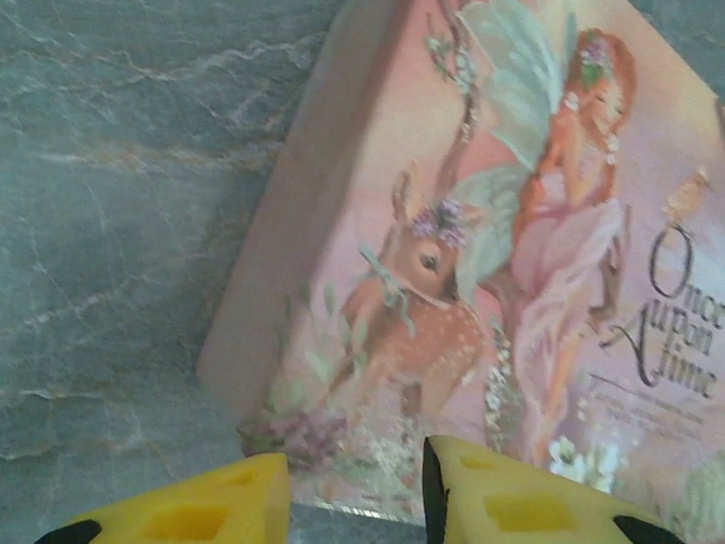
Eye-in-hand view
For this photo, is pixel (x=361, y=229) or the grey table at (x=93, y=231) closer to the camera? Pixel (x=361, y=229) is the nearer one.
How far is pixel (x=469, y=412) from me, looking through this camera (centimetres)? Depth: 14.1 centimetres.
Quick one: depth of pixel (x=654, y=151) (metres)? It's 0.177 metres away.
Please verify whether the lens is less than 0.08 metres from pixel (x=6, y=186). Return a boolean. False
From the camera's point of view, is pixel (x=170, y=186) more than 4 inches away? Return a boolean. True
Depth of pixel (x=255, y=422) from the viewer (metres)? 0.110 metres.
